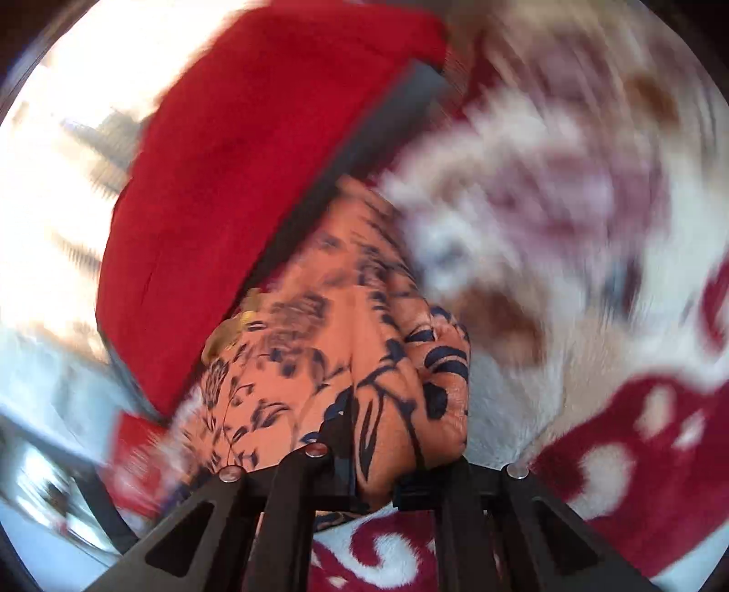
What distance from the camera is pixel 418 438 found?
0.077 metres

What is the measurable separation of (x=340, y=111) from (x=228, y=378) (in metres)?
0.404

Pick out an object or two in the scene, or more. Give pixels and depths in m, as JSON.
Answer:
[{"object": "patterned blanket", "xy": [570, 191], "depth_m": 0.136}]

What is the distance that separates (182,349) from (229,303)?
0.228 meters

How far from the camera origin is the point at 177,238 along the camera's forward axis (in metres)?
0.463

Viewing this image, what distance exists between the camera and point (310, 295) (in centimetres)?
24.1

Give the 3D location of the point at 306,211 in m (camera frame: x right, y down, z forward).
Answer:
(-0.095, -0.166, 0.409)

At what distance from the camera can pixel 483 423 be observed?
12.2 cm

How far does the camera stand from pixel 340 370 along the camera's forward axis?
16.2 cm

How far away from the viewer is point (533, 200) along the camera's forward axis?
6.12 inches

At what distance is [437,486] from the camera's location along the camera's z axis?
0.230ft

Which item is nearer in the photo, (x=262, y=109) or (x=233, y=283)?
(x=262, y=109)

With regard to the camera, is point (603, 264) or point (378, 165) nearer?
point (603, 264)

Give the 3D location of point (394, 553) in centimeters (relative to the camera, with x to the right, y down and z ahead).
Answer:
(1.6, 13.6, 11.9)

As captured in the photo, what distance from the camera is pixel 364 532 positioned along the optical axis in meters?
0.137

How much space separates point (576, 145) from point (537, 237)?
0.099 metres

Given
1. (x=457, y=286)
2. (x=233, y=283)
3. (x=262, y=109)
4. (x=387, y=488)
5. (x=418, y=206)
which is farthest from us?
(x=233, y=283)

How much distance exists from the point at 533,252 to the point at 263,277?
1.436ft
